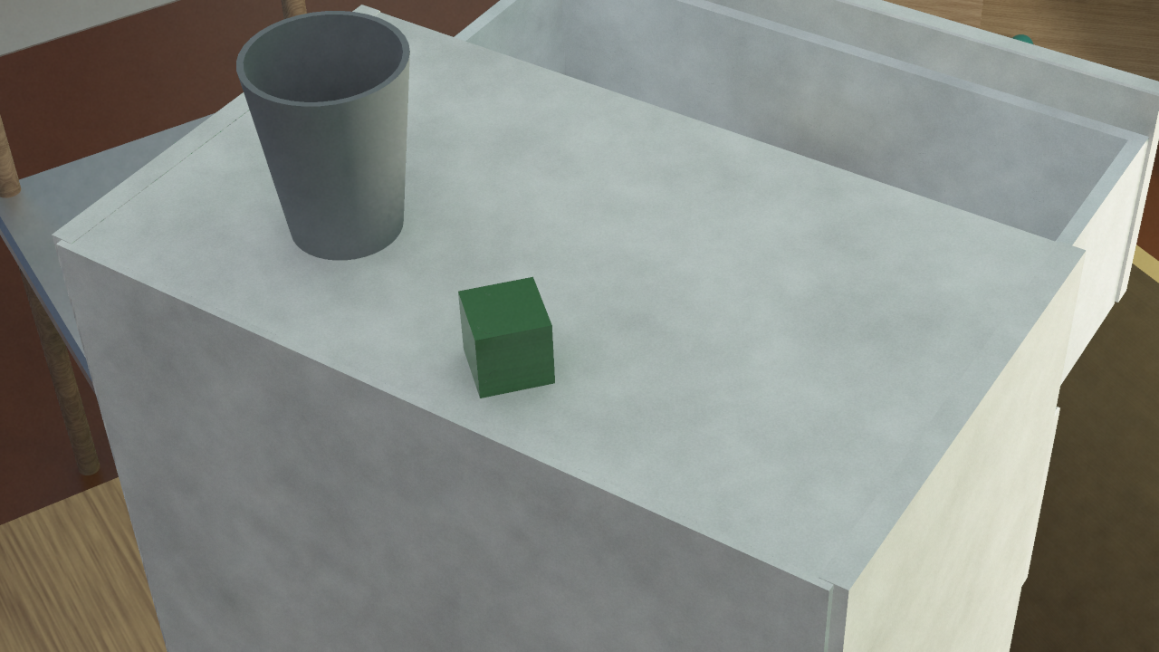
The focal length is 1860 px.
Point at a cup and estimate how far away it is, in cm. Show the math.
Position in the image: (332, 141)
Edge pixels: (323, 12), (323, 258)
Size in the image = 258 - 12 = 246 px
Actual size ~ 10.7 cm
Distance from the camera = focal length * actual size / size in the image = 1860 * 10.7 / 246 = 80.9 cm
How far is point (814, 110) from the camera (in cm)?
104.3
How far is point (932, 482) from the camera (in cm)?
71.9
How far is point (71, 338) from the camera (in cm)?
196.7
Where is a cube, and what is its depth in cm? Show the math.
Position in the image: (507, 337)
Edge pixels: (497, 283), (518, 391)
Size in the image = sqrt((518 - 497)**2 + (391 - 283)**2) = 110 px
Actual size ~ 4.4 cm
Distance from the camera = focal length * actual size / size in the image = 1860 * 4.4 / 110 = 74.4 cm
